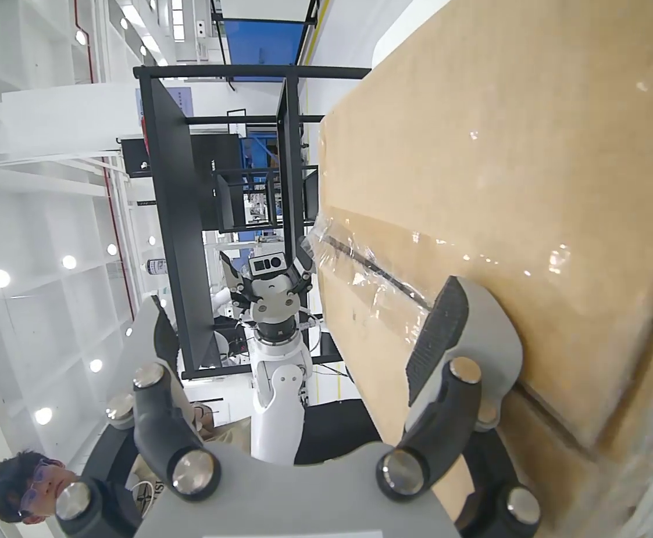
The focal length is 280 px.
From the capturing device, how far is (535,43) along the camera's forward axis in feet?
0.222

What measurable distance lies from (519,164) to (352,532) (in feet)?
0.311

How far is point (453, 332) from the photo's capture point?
8.1 centimetres

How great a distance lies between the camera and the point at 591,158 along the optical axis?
61 mm

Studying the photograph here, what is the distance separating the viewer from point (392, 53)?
5.26 inches

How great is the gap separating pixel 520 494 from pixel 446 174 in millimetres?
99

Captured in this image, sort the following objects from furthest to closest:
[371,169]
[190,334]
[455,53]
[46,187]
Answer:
1. [46,187]
2. [190,334]
3. [371,169]
4. [455,53]

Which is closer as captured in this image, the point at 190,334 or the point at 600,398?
the point at 600,398

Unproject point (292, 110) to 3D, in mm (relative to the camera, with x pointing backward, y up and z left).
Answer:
(-643, 362, 80)

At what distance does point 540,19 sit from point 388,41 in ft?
1.670

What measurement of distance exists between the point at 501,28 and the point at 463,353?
9.3 cm

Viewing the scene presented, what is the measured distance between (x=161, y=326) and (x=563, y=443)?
0.126m

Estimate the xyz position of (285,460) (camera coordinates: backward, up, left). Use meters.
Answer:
(-0.464, -0.326, 0.070)

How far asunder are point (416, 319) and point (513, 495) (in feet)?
0.260

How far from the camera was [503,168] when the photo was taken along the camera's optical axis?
0.270ft

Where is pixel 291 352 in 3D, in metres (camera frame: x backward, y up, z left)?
(-0.433, -0.135, 0.054)

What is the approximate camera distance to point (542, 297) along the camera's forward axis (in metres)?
0.075

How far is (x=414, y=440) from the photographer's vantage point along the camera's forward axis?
6.4 cm

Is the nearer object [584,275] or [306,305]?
[584,275]

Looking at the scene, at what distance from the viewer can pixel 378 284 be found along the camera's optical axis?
178 millimetres

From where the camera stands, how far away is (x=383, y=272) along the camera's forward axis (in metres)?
0.170

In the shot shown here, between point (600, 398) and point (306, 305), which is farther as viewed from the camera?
point (306, 305)

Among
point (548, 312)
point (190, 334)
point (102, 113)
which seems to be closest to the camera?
point (548, 312)
